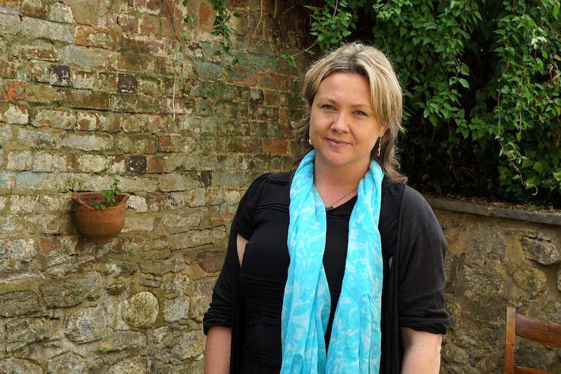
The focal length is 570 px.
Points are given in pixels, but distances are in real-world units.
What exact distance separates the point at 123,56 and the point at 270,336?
2.19 metres

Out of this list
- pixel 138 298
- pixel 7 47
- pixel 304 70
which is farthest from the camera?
pixel 304 70

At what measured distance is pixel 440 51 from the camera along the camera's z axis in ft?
12.1

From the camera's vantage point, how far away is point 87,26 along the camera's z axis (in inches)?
122

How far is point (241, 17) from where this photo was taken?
3.86 m

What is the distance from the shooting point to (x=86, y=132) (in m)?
3.13

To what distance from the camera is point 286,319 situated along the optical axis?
5.26 ft

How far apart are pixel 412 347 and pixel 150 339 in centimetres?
231

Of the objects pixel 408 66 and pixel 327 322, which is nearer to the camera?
pixel 327 322

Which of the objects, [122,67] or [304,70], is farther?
[304,70]

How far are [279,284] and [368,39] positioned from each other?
279 centimetres

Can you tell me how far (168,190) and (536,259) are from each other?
2368mm

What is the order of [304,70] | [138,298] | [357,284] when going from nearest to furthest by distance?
1. [357,284]
2. [138,298]
3. [304,70]

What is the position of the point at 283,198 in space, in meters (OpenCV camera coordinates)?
(0.01, 0.03, 1.77)

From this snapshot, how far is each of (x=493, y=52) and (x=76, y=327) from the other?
328 centimetres

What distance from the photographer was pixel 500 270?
3779mm

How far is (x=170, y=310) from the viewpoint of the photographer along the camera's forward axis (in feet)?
11.7

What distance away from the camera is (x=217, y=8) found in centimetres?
356

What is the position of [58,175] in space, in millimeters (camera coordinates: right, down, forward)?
(-1188, -59, 3031)

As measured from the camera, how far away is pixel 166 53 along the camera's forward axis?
3.46 meters

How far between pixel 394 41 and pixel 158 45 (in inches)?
61.6

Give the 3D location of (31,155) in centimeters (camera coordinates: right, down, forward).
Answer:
(-129, -17, 294)

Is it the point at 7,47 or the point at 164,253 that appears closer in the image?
the point at 7,47
